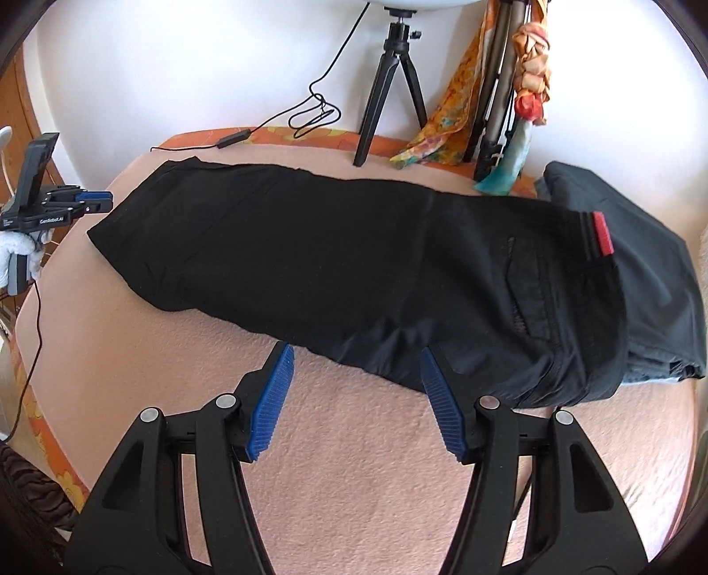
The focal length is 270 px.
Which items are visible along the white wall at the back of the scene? A black tripod, a black cable, colourful scarves and upright poles
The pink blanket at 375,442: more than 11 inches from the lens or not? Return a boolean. False
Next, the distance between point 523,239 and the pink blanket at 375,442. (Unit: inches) 9.2 inches
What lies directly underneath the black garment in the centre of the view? A pink cloth covering
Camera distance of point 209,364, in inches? 7.5 inches
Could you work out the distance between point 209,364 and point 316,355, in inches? 3.5 inches
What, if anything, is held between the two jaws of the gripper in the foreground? The gripper is open and is not holding anything.
